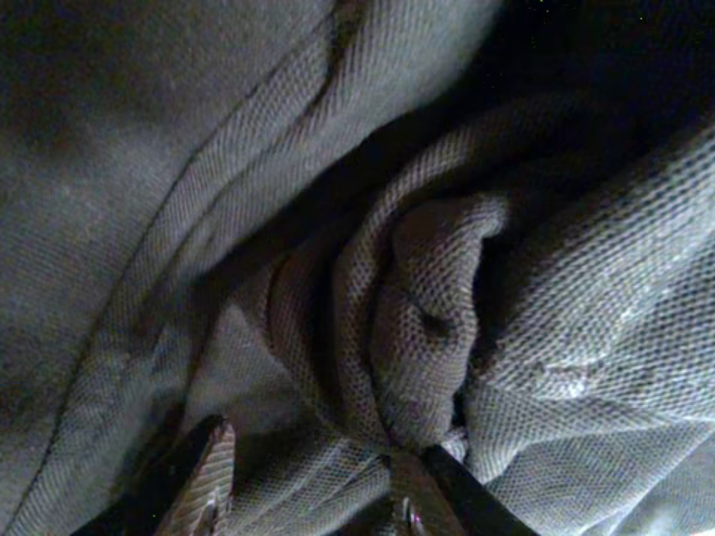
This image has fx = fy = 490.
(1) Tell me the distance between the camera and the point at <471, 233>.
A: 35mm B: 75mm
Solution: B
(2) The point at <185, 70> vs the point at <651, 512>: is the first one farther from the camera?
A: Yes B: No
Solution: B
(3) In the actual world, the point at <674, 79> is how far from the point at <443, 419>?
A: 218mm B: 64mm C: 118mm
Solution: B
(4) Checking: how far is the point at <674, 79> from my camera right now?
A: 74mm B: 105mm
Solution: A
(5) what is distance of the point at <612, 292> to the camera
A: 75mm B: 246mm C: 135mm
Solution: A
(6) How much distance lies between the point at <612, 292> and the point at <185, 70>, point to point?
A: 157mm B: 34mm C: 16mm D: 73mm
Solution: D
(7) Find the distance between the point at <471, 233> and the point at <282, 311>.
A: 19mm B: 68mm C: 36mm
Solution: C
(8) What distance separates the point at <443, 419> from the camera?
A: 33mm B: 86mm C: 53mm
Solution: B
